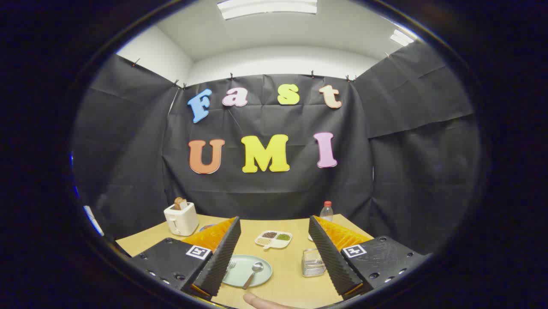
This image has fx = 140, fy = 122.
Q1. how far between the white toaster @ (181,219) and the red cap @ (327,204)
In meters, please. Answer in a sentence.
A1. Measured point to point, the white toaster @ (181,219) and the red cap @ (327,204) are 0.655 meters apart.

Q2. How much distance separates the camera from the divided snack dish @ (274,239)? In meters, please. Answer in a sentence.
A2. The camera depth at the divided snack dish @ (274,239) is 0.538 meters.

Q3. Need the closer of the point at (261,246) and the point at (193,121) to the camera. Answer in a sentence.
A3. Of the point at (193,121) and the point at (261,246), the one nearer the lens is the point at (261,246).

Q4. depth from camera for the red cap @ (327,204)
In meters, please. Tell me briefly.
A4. The camera depth at the red cap @ (327,204) is 0.526 meters.

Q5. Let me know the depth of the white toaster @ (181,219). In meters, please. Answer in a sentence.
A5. The estimated depth of the white toaster @ (181,219) from the camera is 0.446 meters.

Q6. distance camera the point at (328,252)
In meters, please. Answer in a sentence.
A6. The distance from the camera to the point at (328,252) is 0.074 meters.

